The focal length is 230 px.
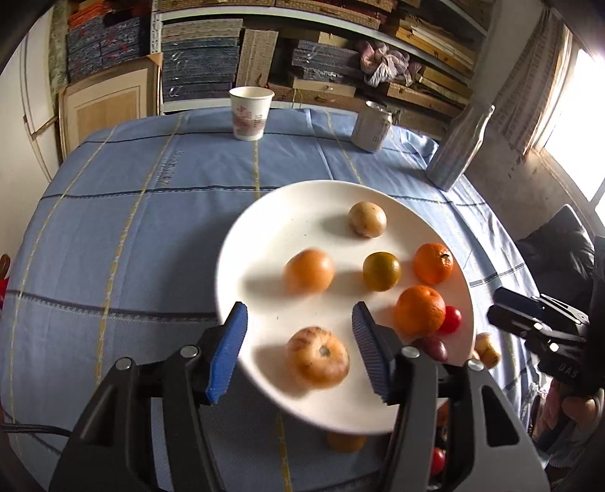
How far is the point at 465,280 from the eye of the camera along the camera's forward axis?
0.211 metres

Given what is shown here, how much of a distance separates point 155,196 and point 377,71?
1171 mm

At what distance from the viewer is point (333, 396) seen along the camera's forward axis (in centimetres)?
14.5

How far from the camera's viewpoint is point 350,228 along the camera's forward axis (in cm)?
25.9

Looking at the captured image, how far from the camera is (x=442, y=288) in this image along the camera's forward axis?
0.224 meters

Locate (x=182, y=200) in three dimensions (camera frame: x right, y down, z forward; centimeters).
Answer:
(-14.0, -5.9, 25.0)

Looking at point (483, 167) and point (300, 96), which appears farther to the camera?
point (483, 167)

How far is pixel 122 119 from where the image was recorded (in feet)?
2.420

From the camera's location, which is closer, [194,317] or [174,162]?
[194,317]

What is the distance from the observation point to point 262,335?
0.542ft

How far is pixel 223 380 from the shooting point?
0.240 ft

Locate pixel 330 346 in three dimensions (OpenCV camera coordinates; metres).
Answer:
(0.021, 0.065, 0.145)

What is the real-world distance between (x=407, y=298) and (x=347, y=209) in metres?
0.129

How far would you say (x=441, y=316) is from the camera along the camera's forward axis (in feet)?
0.550

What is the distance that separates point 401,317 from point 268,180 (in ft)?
0.753

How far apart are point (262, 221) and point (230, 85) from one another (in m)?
1.123

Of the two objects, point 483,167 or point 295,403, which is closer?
point 295,403

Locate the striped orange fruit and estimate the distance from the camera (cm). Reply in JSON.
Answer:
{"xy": [318, 359], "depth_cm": 13.5}

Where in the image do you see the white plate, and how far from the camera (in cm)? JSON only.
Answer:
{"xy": [272, 226], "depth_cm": 22.5}
